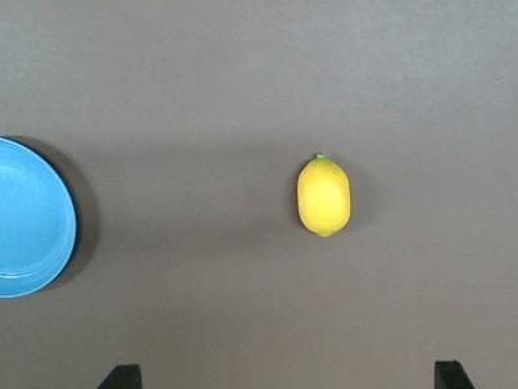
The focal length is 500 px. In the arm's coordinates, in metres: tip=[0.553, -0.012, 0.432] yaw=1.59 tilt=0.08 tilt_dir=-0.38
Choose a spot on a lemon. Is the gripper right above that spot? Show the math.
Lemon: pixel (323, 189)
Going straight down, the gripper lands at: (319, 176)
Gap right in the image ~ 0.005 m
Gap up in the image ~ -0.013 m
Image right, in the arm's axes = (cos(yaw), sin(yaw)) = (cos(1.59), sin(1.59)) = (-0.019, 1.000)
Image up, in the arm's axes = (-sin(yaw), cos(yaw)) = (-1.000, -0.019)
Move = gap right * image right + gap up * image up = 0.005 * (-0.019, 1.000) + (-0.013) * (-1.000, -0.019) = (0.013, 0.005) m
Goal = tip + move = (0.553, -0.012) + (0.013, 0.005) = (0.566, -0.007) m
Length of the move = sqrt(0.013**2 + 0.005**2) = 0.014 m
Lined up (within 0.02 m)? 0.014 < 0.02, so yes
